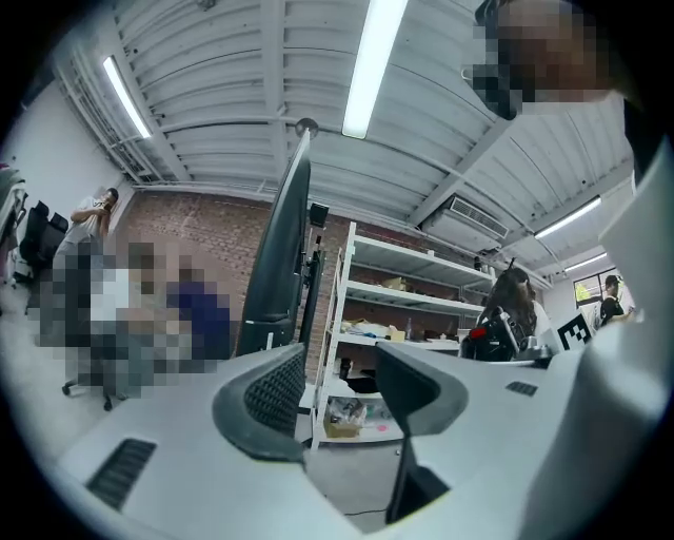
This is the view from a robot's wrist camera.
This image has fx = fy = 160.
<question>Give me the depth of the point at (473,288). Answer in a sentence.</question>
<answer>In camera coordinates, the point at (473,288) has a depth of 212.4 cm.</answer>
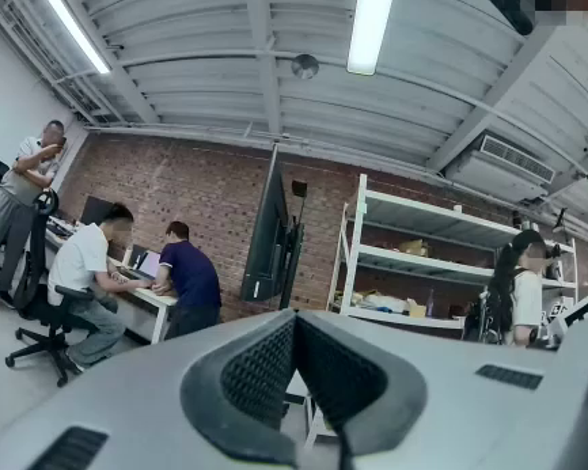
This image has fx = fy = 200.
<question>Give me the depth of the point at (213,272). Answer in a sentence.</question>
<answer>In camera coordinates, the point at (213,272) has a depth of 131.8 cm.</answer>
